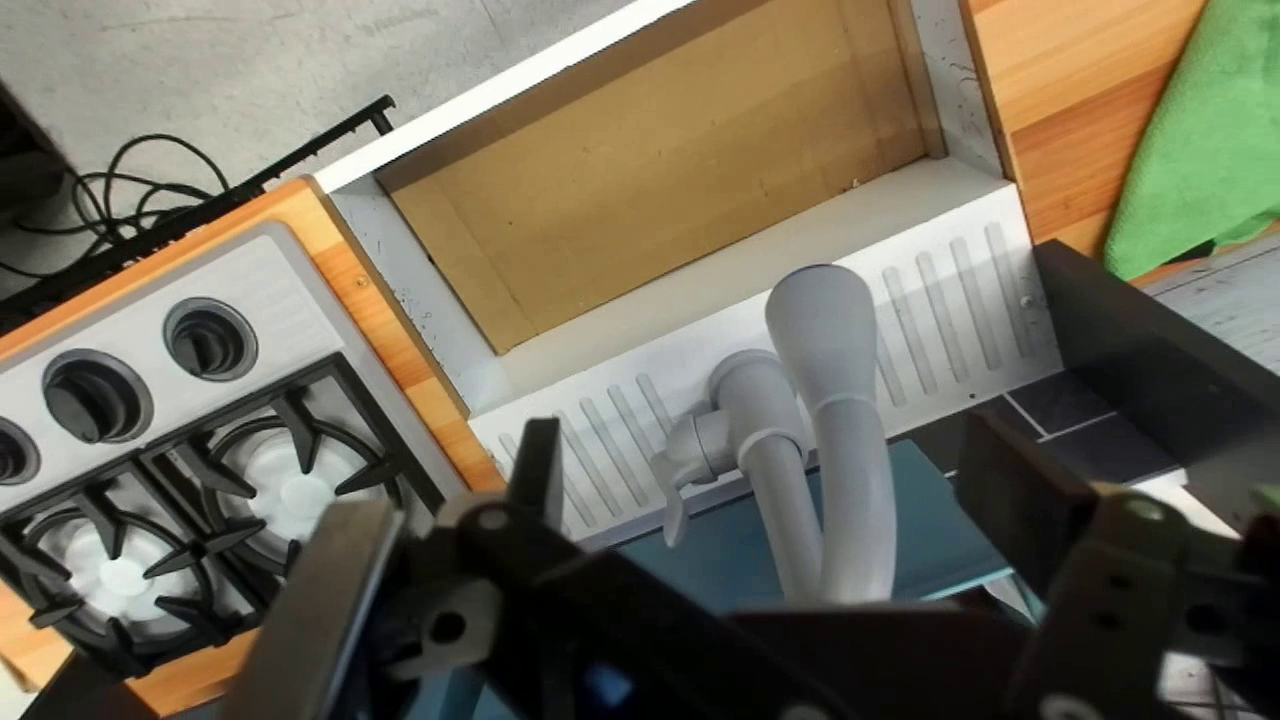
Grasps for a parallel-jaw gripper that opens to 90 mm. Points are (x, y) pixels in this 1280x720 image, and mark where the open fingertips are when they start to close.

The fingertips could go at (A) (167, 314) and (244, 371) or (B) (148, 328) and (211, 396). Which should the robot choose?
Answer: A

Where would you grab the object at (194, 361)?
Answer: [[164, 306], [245, 381]]

